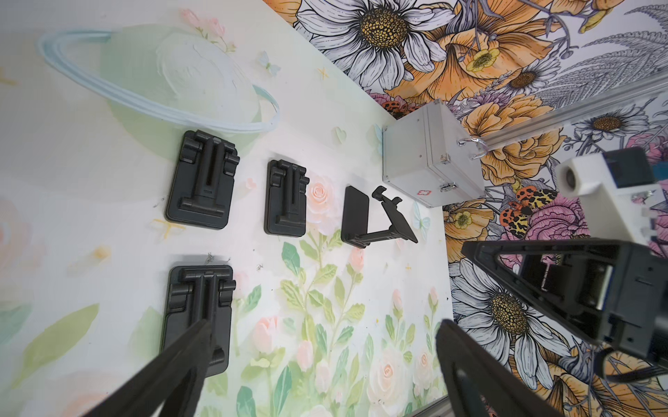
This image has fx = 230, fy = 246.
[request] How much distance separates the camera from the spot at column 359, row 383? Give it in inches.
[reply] 16.5 in
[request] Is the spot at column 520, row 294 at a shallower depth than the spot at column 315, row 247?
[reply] yep
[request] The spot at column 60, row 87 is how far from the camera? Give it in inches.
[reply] 9.4 in
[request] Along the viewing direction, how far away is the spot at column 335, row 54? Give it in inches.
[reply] 21.8 in
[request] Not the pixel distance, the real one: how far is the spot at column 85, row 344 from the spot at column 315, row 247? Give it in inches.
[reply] 11.4 in
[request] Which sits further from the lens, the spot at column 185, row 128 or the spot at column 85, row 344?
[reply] the spot at column 185, row 128
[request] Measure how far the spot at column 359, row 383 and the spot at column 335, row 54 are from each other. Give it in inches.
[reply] 25.6 in
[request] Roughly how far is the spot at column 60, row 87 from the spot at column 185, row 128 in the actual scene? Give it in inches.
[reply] 4.5 in
